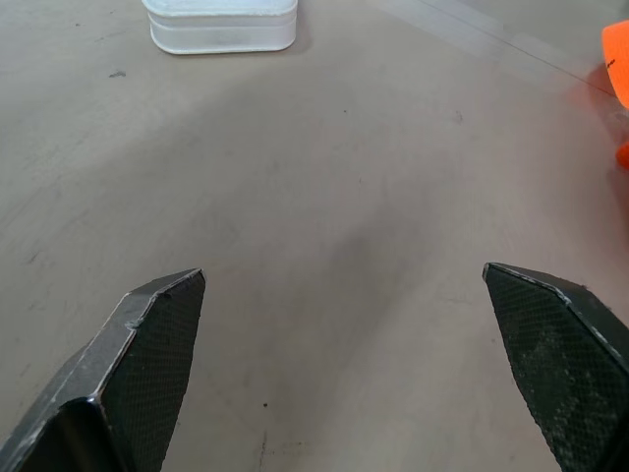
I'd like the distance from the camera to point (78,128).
170 mm, roughly.

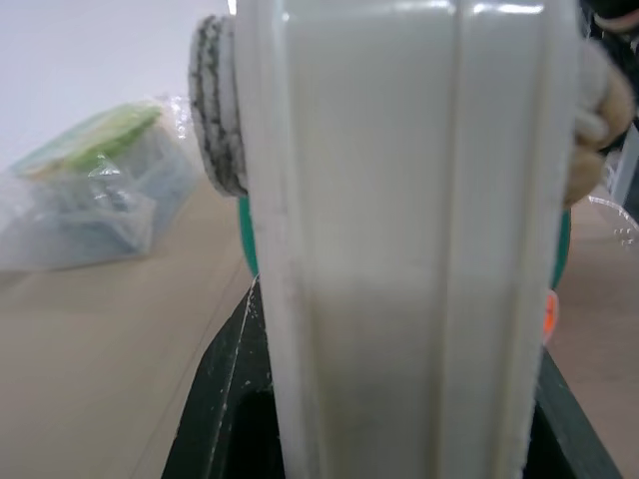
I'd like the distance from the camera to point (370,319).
57 mm, roughly.

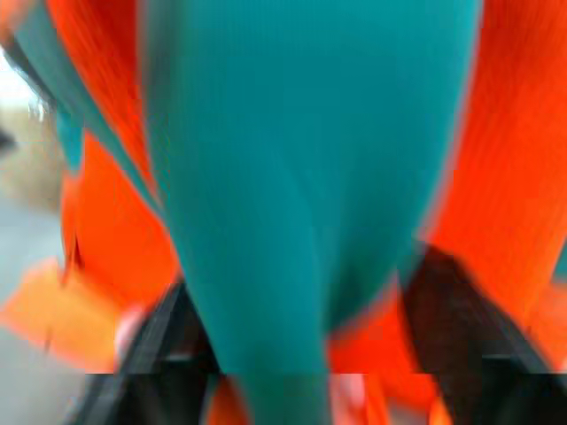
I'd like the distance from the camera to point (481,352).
64 mm, roughly.

